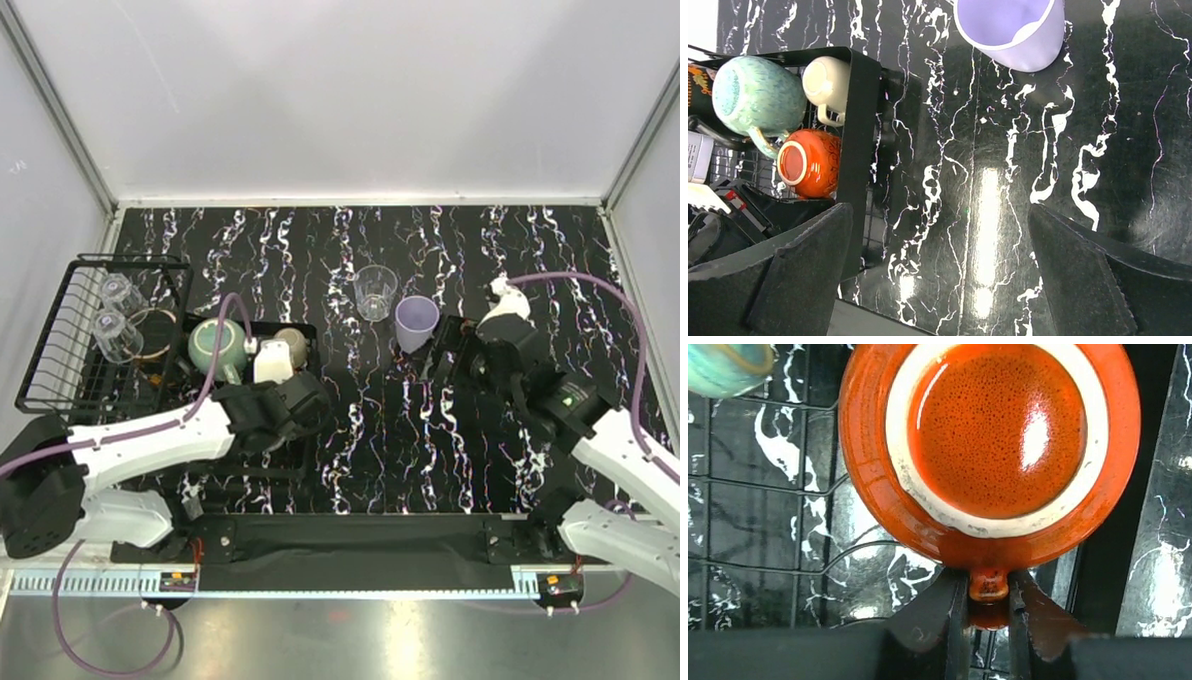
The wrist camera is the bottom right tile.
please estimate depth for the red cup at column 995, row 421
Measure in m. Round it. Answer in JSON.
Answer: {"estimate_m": 0.09}
